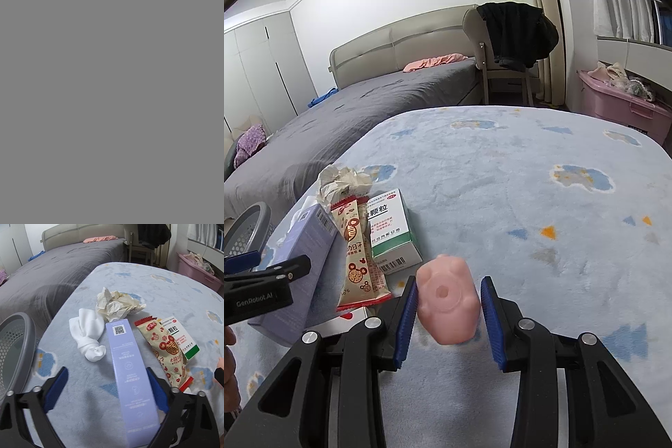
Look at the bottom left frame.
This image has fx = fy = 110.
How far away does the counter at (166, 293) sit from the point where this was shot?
10.2 in.
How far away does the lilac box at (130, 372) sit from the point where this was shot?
3.9 in.
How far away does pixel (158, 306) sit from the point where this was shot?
8.8 in.
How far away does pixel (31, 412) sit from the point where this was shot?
1.5 in.
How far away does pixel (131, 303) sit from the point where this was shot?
7.2 in.
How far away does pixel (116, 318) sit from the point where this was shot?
7.0 in.
